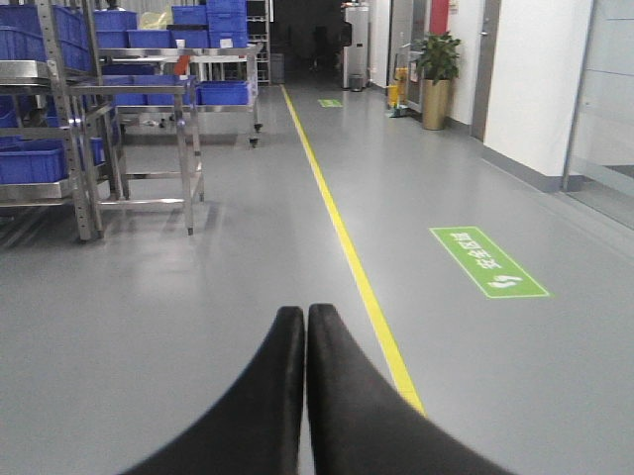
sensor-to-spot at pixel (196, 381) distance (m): 1.54
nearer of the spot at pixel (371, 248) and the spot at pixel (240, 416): spot at pixel (240, 416)
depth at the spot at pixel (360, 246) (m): 2.52
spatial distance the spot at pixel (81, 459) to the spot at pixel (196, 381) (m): 0.38
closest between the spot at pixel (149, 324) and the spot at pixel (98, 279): spot at pixel (149, 324)
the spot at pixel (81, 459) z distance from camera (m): 1.24
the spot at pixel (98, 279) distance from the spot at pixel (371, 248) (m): 1.30
